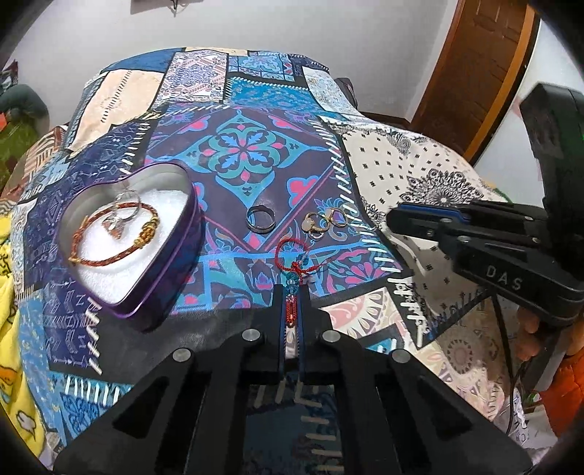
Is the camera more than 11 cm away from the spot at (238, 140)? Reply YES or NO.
YES
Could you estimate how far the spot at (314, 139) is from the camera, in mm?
212 mm
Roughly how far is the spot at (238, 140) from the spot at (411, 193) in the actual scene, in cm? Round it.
19 cm
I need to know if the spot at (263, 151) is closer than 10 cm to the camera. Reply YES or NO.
NO
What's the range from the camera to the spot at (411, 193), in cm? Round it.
22 cm
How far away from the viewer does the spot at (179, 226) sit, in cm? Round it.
10 cm
